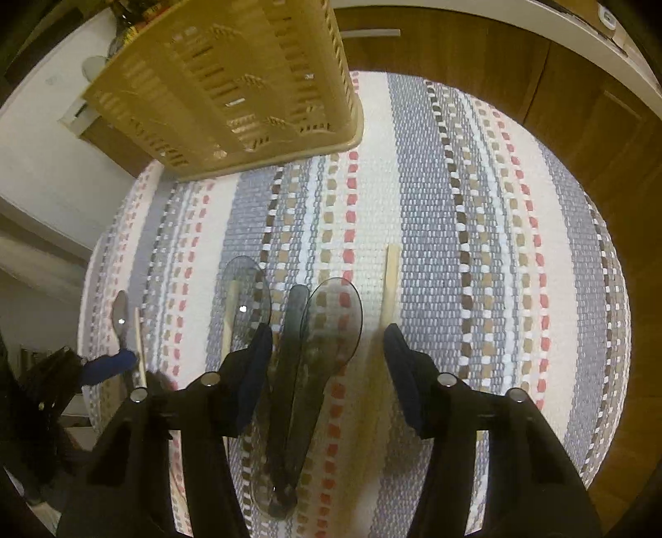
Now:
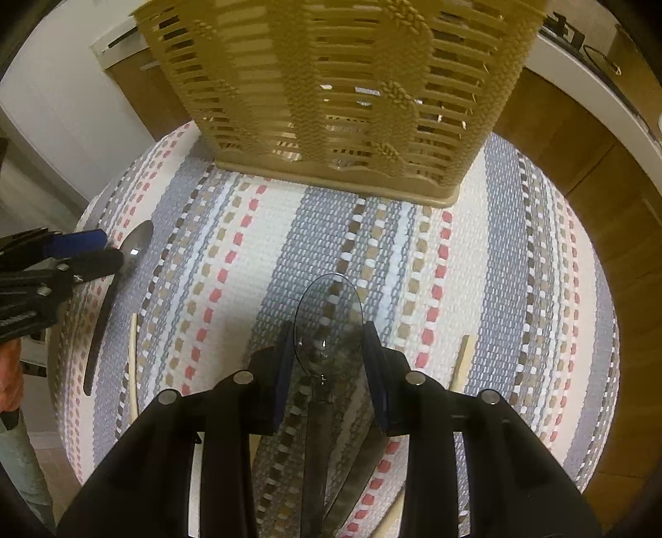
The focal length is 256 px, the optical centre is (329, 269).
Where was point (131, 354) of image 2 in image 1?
[138, 340]
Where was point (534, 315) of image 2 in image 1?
[468, 213]
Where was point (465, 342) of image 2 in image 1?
[387, 253]
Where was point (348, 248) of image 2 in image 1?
[273, 206]
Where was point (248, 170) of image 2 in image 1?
[200, 177]
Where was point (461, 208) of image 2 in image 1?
[367, 144]
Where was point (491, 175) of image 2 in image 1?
[397, 109]
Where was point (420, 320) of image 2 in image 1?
[339, 244]
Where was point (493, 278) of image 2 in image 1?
[409, 190]
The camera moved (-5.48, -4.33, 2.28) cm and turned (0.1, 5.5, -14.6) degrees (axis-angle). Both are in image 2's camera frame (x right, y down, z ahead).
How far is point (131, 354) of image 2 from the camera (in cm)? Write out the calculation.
Match in image 1: (138, 340)
Lens distortion: too large to triangulate
Depth ≈ 13.3 cm
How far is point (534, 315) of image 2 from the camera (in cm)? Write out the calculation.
Match in image 1: (468, 213)
Lens distortion: too large to triangulate
Depth ≈ 12.5 cm
